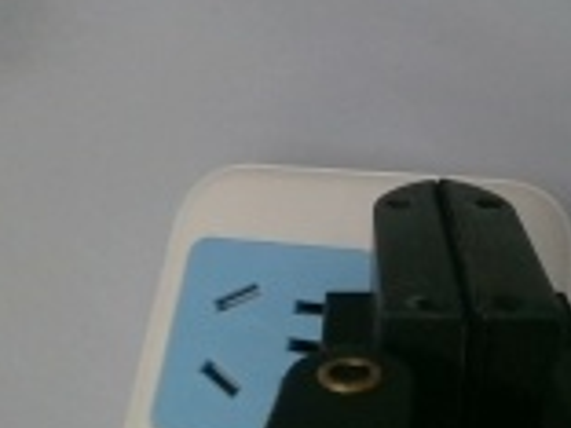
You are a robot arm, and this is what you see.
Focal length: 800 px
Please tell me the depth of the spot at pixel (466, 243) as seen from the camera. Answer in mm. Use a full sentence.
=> In this image, the depth of the spot at pixel (466, 243) is roughly 87 mm.
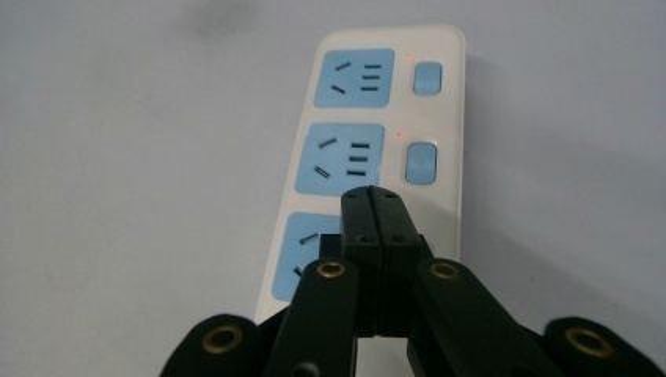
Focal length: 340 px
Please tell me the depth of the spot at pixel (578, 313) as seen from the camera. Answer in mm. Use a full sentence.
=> In this image, the depth of the spot at pixel (578, 313) is roughly 129 mm.
